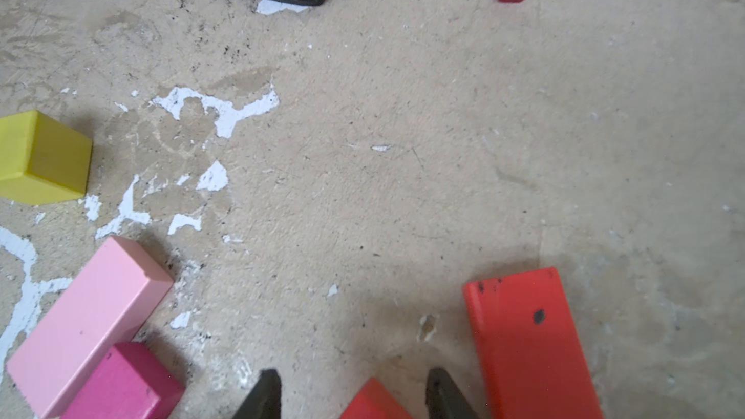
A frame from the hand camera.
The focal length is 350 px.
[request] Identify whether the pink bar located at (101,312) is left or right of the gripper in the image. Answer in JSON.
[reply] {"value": "left"}
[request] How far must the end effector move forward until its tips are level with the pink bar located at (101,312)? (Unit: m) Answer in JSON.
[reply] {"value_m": 0.040}
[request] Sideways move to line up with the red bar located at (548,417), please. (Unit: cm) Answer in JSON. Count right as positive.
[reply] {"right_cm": 5.9}
